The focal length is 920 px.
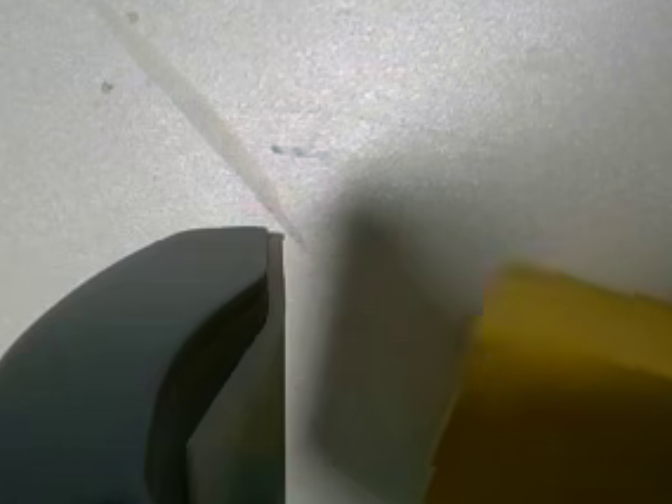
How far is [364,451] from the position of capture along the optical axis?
7.01 inches

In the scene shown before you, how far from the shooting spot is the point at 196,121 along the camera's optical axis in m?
0.172

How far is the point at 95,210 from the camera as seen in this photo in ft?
0.597

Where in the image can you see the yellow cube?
[600, 451]

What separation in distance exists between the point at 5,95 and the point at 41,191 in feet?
0.066

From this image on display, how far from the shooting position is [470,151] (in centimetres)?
16.0

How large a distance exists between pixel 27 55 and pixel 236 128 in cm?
4.5

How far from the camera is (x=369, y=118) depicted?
0.164 m

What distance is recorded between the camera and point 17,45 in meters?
0.179

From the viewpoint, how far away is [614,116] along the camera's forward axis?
0.153 m

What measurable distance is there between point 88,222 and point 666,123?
0.349 feet

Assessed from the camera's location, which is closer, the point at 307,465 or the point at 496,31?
the point at 496,31

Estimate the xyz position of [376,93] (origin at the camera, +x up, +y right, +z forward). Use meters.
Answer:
(0.027, 0.006, 0.162)

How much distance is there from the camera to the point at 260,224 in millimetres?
174

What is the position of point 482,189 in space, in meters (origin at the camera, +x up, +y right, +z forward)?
(0.010, 0.024, 0.161)
